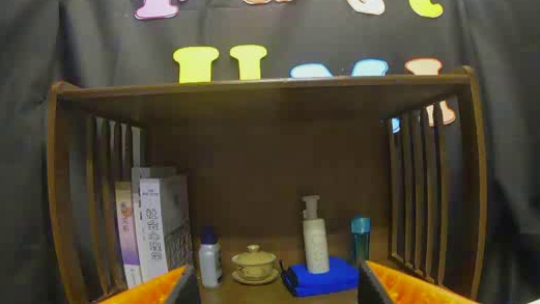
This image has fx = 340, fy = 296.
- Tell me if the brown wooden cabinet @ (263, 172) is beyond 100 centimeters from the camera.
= no
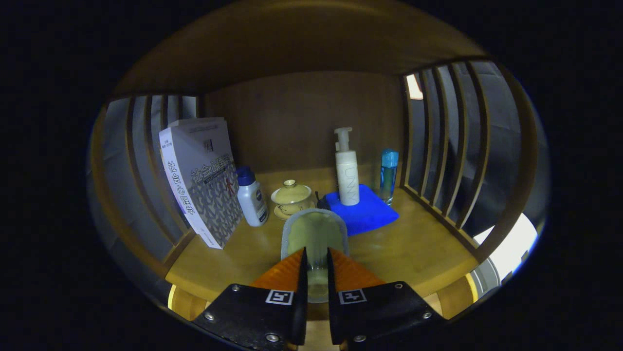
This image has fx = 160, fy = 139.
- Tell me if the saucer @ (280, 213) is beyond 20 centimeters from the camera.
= yes
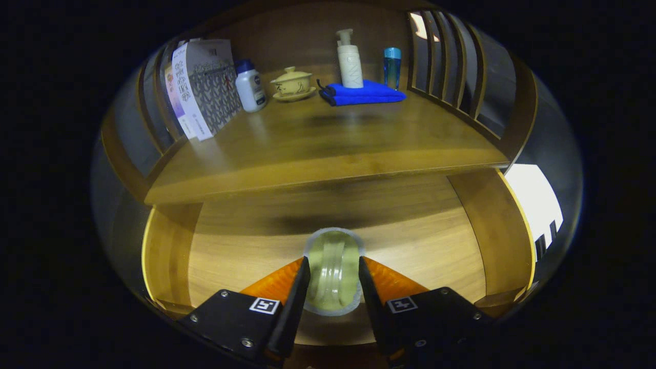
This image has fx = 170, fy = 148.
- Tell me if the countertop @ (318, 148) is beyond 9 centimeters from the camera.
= yes
